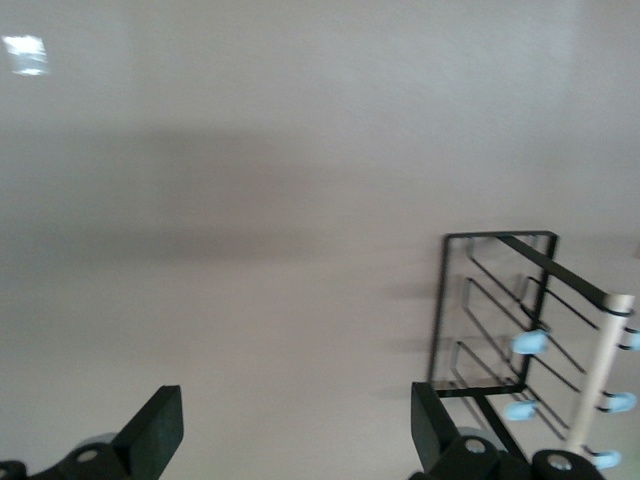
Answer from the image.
Give me the depth of the spot at <455, 230>.
[a] 25.2 inches
[b] 17.3 inches
-> b
Range to the spot at <535, 267>?
[a] 18.2 inches
[b] 9.7 inches
-> a
In this image, is the spot at <465, 378> over 10 inches away from the camera?
[a] Yes
[b] No
-> a
Is the spot at <254, 454> less than 10 inches from the camera?
[a] Yes
[b] No
-> b
What distance is the spot at <464, 363> from the camera at?
[a] 19.8 inches
[b] 39.0 inches
-> a
For this image, determine the depth of the spot at <196, 278>.
[a] 6.7 inches
[b] 10.7 inches
[c] 17.1 inches
-> c
